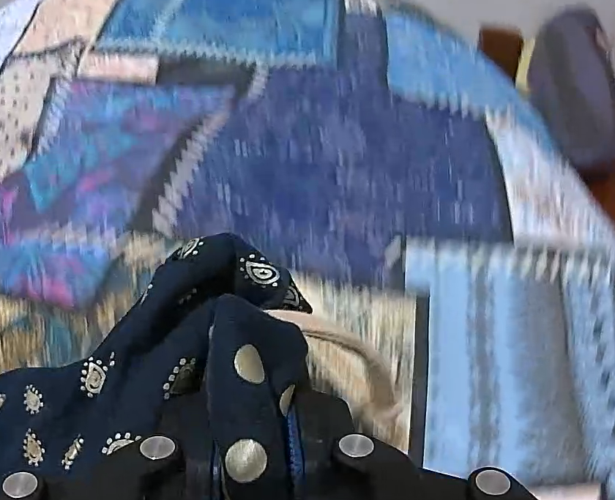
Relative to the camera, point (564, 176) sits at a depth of 29.5 cm.
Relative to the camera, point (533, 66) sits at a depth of 108.3 cm.
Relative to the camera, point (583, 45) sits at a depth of 96.3 cm.
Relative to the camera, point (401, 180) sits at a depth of 28.7 cm.
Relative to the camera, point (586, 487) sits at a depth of 15.9 cm.
